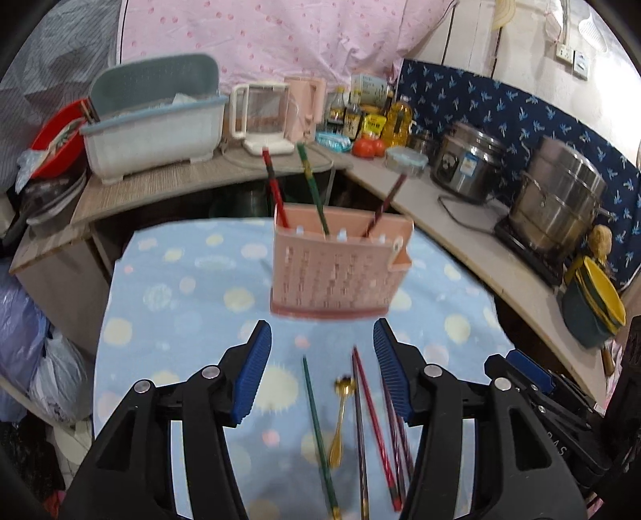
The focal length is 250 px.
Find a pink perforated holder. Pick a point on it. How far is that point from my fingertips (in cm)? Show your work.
Where the fingertips would meet: at (320, 324), depth ≈ 13.1 cm
Pink perforated holder: at (343, 275), depth ≈ 30.0 cm
Forward = object depth - fingertip depth = 30.0 - 13.1 = 16.9 cm
Right of the fingertips ≈ 2.8 cm
Down from the fingertips ≈ -1.6 cm
Straight-line distance = √(forward² + right² + down²) = √(16.9² + 2.8² + (-1.6)²) = 17.2 cm
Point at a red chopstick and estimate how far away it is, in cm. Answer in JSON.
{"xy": [381, 443], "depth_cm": 22.2}
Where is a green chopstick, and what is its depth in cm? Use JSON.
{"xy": [317, 427], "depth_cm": 23.3}
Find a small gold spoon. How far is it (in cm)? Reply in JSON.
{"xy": [343, 387], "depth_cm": 27.0}
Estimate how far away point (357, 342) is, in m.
0.332
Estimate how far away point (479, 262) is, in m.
0.492
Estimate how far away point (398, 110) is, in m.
0.818
